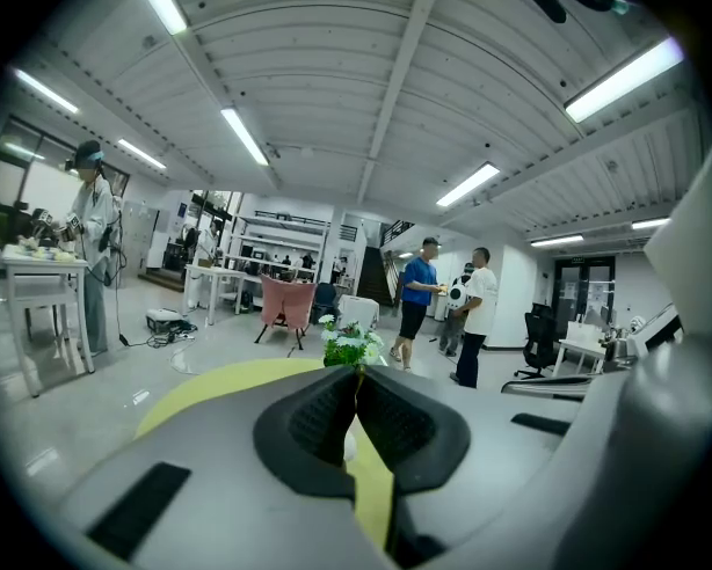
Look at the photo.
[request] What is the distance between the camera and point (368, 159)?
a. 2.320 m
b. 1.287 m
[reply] a
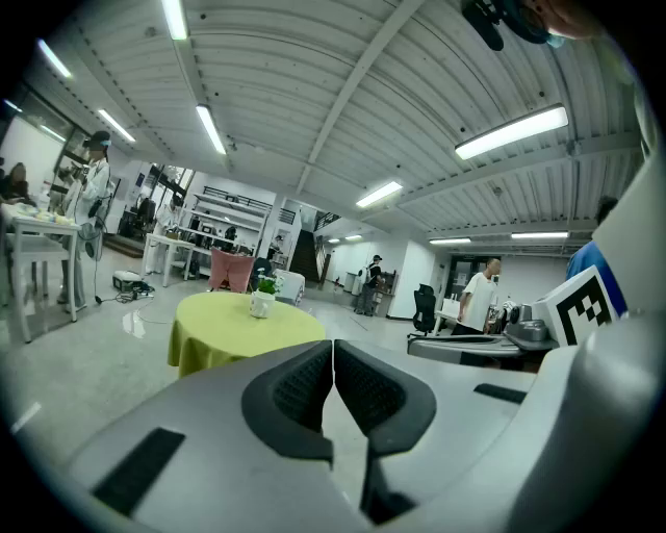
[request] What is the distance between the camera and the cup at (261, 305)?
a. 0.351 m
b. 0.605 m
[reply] b
